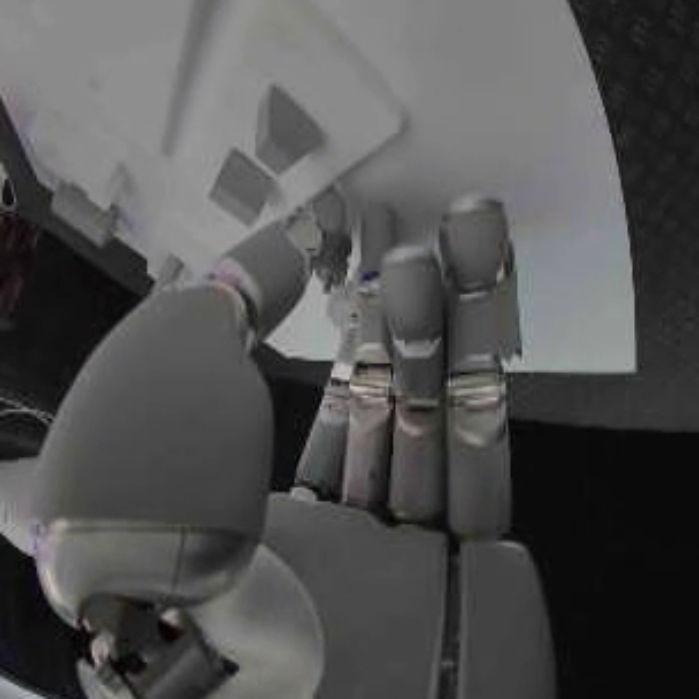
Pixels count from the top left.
Distance of the surface at x=470, y=120 from camera < 5 in?
(A) No
(B) Yes

B

Who is nearer to the camera, the surface at x=490, y=88 or the surface at x=79, y=208?
(A) the surface at x=79, y=208
(B) the surface at x=490, y=88

B

What's the depth of the surface at x=221, y=106 in this frame?
(A) 2.0 in
(B) 3.5 in

B

Estimate depth: the surface at x=139, y=37.
(A) 0.3 in
(B) 2.6 in
(C) 0.6 in
(D) 1.3 in

B

Please tell me the depth of the surface at x=304, y=412 as seen from the camera.
(A) 22.9 in
(B) 42.9 in

B

Tell me how far into the scene the surface at x=472, y=148 sits, measured from the camera.
(A) 13.3 in
(B) 6.7 in
(C) 3.4 in

C

How distant is the surface at x=139, y=37 from the surface at x=221, y=106?
(A) 0.3 in
(B) 1.5 in
(C) 3.2 in
(D) 0.7 in

B

I'm wondering how far the surface at x=79, y=208 is from the surface at x=490, y=88.
(A) 11.0 in
(B) 5.9 in
(C) 37.7 in
(D) 20.3 in

A

